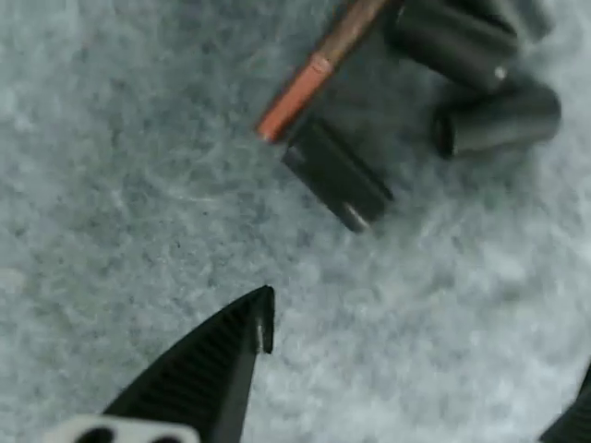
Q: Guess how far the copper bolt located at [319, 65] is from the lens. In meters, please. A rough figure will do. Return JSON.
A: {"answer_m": 0.12}
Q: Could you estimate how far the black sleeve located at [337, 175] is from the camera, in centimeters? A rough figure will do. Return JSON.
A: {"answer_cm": 13}
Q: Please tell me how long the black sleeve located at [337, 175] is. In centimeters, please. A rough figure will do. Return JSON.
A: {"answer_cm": 4}
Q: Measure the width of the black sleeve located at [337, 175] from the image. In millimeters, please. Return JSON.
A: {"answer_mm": 17}
